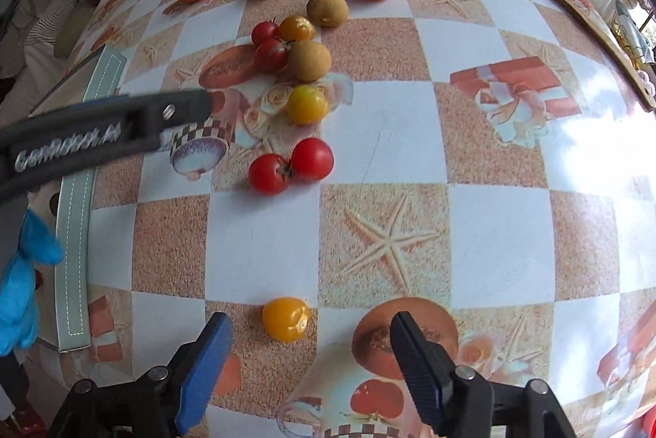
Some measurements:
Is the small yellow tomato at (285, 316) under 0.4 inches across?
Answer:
No.
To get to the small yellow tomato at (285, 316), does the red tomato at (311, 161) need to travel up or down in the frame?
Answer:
Down.
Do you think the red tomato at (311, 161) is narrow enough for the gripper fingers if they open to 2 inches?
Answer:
Yes.
